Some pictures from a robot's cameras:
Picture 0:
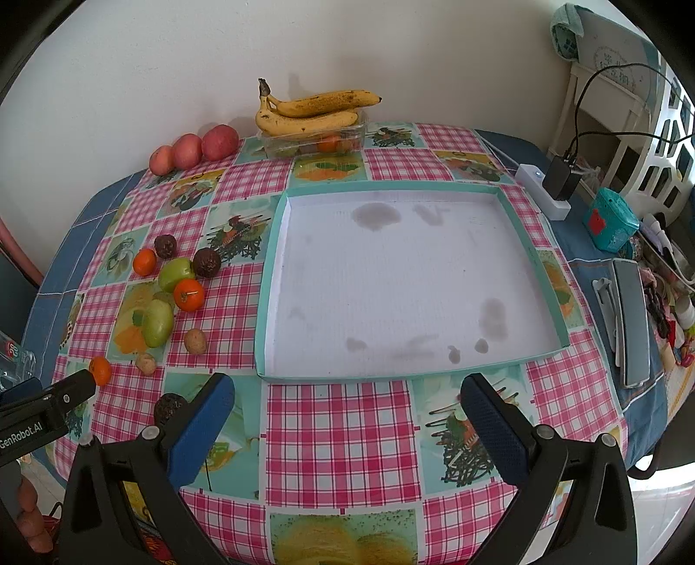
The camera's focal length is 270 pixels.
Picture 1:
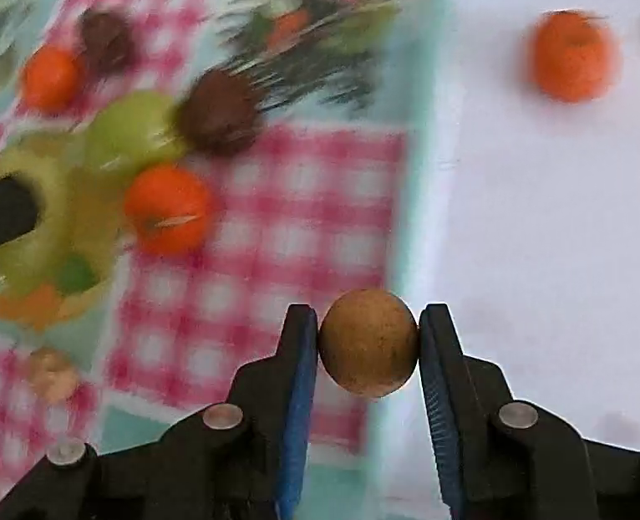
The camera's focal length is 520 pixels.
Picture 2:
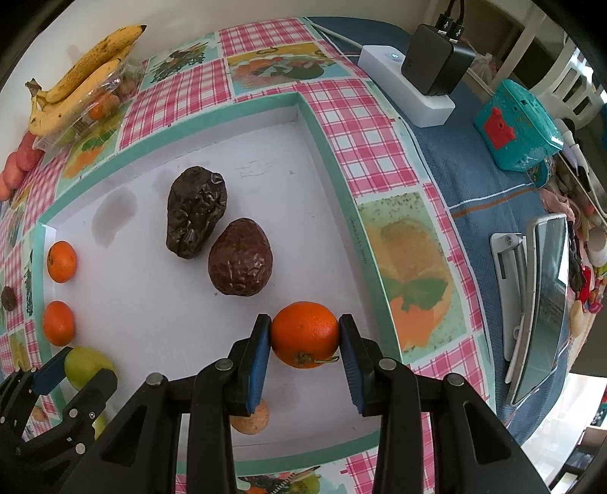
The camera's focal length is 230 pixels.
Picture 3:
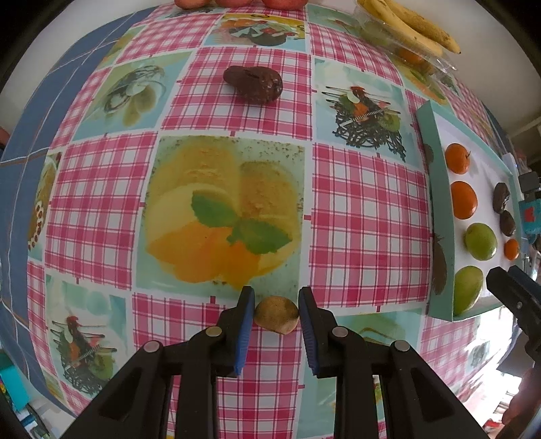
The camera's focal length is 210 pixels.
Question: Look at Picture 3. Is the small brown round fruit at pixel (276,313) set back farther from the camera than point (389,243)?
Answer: no

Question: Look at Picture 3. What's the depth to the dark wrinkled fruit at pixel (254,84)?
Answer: 122 millimeters

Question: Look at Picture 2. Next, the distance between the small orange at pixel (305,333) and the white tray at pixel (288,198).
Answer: 88 millimeters

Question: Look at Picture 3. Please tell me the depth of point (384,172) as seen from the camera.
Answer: 154 millimeters

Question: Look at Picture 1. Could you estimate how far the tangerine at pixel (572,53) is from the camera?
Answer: 154 millimeters

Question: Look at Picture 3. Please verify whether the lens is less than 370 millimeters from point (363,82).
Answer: yes

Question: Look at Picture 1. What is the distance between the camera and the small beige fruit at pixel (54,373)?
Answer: 195 millimeters

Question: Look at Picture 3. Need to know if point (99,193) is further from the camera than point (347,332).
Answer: yes

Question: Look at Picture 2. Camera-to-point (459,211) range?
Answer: 153 millimeters

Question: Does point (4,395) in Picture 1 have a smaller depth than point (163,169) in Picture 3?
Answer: no

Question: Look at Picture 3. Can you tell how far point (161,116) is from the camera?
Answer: 133 millimeters

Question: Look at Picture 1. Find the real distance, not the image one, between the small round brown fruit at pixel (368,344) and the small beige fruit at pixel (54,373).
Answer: 150 millimeters

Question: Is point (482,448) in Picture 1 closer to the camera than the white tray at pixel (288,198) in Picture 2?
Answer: yes

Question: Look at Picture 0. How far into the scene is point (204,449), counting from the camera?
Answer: 72 millimeters

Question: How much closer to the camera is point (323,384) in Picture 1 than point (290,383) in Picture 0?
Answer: 28 millimeters

